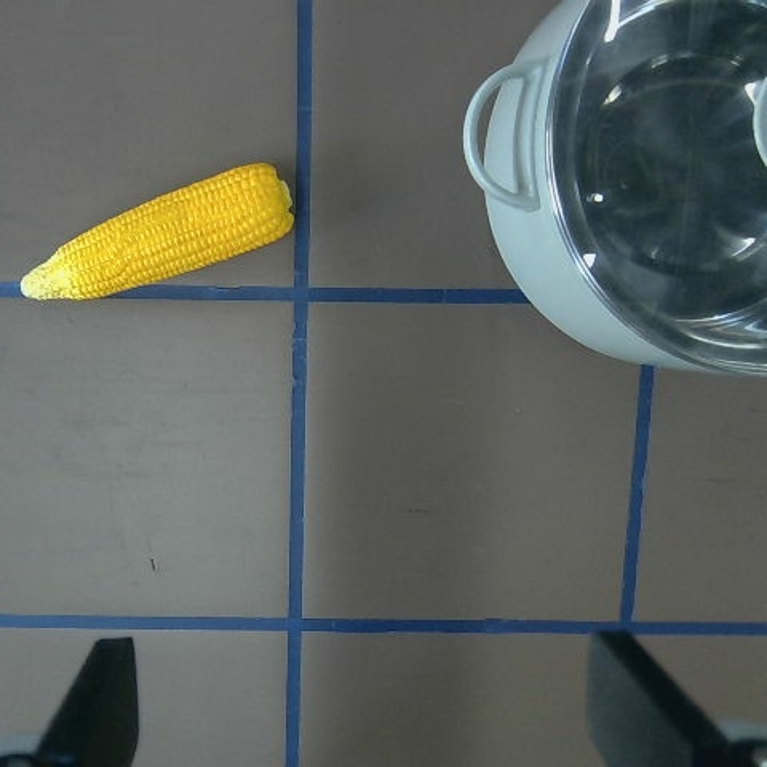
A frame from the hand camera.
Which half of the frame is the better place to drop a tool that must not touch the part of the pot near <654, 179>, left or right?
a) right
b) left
b
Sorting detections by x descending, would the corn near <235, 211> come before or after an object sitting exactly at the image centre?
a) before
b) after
b
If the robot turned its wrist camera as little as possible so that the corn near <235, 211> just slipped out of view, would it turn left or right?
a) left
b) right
b
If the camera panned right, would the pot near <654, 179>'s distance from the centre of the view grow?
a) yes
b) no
b
